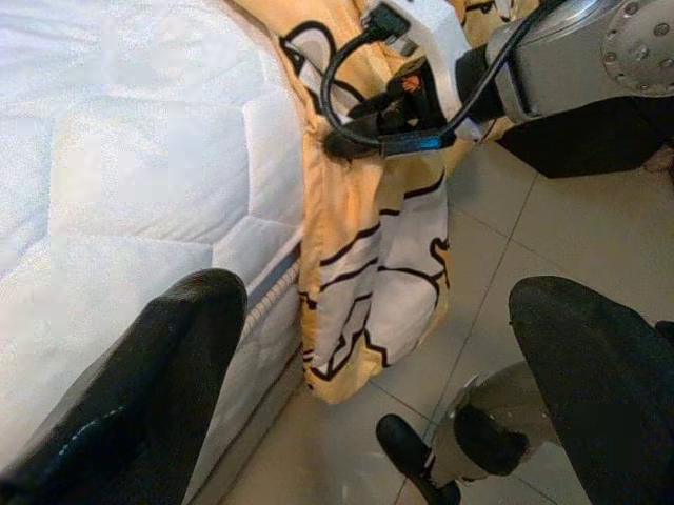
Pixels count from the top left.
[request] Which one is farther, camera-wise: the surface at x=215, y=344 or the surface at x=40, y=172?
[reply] The surface at x=40, y=172 is more distant.
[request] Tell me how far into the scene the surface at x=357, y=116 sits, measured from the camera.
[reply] The camera is 32.1 cm from the surface at x=357, y=116.
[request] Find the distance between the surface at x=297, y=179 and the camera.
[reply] The surface at x=297, y=179 sits about 34.3 cm away.
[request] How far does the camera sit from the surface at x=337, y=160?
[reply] It's roughly 33.6 cm from the lens.
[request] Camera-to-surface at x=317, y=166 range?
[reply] That's 32.8 cm.
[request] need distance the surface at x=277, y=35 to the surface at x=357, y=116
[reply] It's about 10.5 cm.
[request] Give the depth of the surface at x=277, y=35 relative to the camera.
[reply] Roughly 35.1 cm from the viewpoint.
